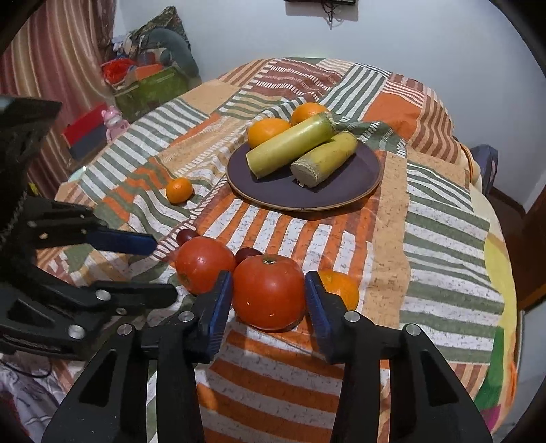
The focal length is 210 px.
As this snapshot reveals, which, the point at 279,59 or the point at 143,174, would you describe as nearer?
the point at 143,174

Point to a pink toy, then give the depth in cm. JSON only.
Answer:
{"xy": [114, 117], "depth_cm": 67.3}

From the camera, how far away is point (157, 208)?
23.1cm

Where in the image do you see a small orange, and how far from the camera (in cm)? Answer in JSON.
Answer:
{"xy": [340, 286], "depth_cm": 12.7}

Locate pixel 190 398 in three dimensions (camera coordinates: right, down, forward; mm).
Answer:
(-22, 49, 42)

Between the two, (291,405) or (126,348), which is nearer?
(126,348)

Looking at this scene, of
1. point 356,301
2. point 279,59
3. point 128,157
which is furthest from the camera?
point 279,59

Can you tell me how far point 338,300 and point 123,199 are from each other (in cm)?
28.3

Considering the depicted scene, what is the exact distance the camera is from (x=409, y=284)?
133 mm

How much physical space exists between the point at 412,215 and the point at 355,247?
0.088 meters

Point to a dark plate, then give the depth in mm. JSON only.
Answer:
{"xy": [361, 166], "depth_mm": 236}

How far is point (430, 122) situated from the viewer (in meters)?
0.341

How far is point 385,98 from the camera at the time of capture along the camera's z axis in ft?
1.222

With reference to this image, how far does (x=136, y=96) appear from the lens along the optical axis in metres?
1.051

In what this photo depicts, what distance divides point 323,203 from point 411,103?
43.2cm

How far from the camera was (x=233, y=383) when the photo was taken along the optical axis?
3.78 inches

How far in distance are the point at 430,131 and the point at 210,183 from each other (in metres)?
0.444

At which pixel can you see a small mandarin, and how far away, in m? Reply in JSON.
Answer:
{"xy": [179, 190], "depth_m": 0.231}

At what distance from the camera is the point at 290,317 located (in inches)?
4.42

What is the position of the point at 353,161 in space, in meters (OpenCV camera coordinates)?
(0.113, -0.084, 0.249)

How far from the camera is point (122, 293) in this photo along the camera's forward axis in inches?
3.51
